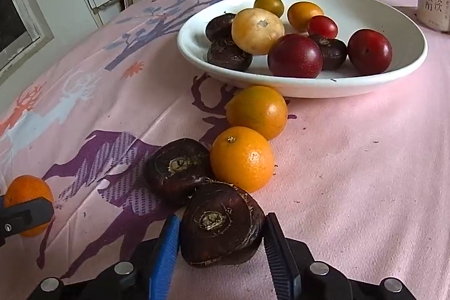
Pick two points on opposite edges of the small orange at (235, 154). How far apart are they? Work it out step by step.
Real size ~ 3.7 cm
Edge pixels: (212, 144), (274, 171)
Size in pixels = sqrt((274 - 212)**2 + (171 - 144)**2) = 68 px
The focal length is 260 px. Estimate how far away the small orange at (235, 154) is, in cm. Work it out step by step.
Depth = focal length * real size / size in pixels = 260 * 3.7 / 68 = 14.1 cm
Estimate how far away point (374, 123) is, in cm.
15.9
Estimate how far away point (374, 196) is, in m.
0.126
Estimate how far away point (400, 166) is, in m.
0.132
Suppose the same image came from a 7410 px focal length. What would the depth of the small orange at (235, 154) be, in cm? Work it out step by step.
Depth = focal length * real size / size in pixels = 7410 * 3.7 / 68 = 403.2 cm
